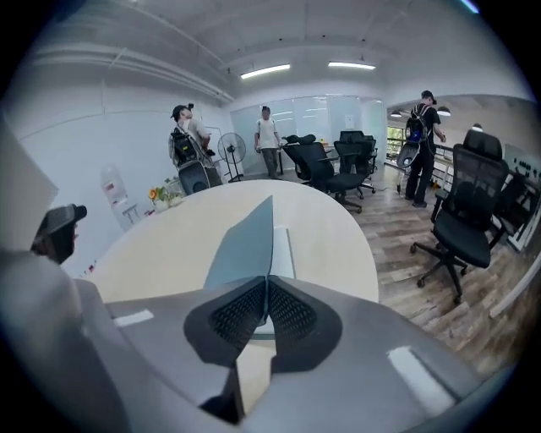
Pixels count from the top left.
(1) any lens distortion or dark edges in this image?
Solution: Yes, it has strong fisheye distortion and the corners are black.
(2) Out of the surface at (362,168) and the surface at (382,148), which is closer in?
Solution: The surface at (362,168).
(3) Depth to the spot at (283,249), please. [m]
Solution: 0.23 m.
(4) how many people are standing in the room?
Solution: There are three people standing in the room.
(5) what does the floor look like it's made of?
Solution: It looks like wood or wood-effect planks.
